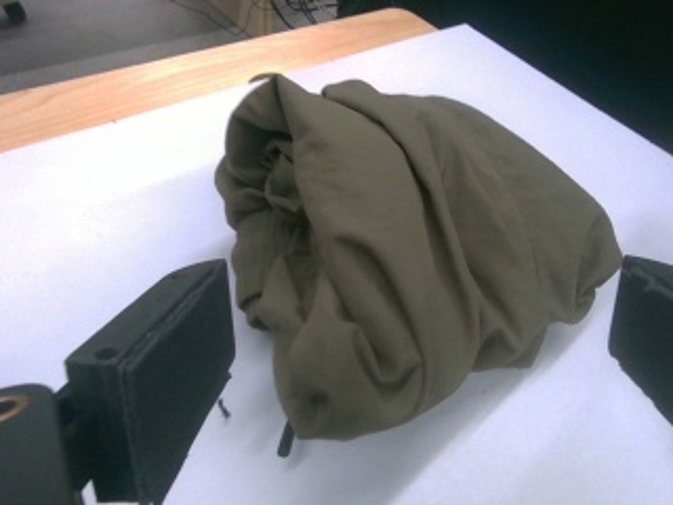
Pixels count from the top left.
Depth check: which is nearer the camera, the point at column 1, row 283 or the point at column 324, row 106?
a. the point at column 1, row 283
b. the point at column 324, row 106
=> b
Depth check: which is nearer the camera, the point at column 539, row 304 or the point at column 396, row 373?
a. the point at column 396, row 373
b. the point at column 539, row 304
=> a
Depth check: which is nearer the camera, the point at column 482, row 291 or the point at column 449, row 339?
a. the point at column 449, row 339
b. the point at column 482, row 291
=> a
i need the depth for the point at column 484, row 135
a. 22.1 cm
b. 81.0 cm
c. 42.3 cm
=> a
